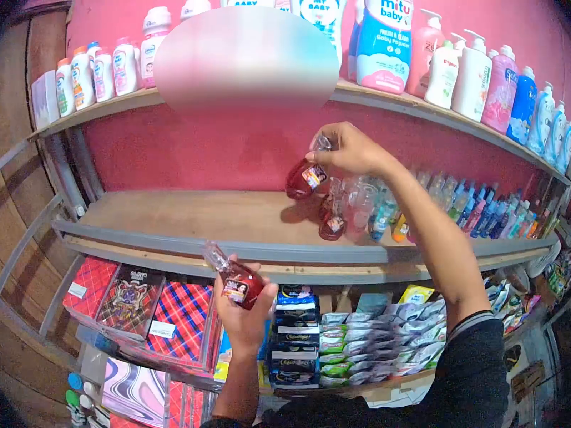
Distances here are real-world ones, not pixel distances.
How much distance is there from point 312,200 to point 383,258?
293mm

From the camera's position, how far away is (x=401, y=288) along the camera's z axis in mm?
714

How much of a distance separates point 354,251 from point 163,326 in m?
0.562

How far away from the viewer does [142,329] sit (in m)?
0.443

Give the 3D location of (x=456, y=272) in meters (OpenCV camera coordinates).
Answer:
(0.239, 0.083, 0.229)

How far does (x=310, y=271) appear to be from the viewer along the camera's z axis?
0.445m

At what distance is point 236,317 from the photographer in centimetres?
27.9

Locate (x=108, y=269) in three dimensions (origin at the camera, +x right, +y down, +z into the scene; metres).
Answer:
(-0.619, 0.195, 0.561)

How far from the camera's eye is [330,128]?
12.95 inches

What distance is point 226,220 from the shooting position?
55.7 cm

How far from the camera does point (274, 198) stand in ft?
2.044

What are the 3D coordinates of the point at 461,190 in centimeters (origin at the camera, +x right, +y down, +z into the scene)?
(52.1, -7.0, 49.1)

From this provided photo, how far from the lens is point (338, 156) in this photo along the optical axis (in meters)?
0.299

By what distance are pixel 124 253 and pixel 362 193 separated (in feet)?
1.924

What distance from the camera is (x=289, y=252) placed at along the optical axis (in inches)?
15.71
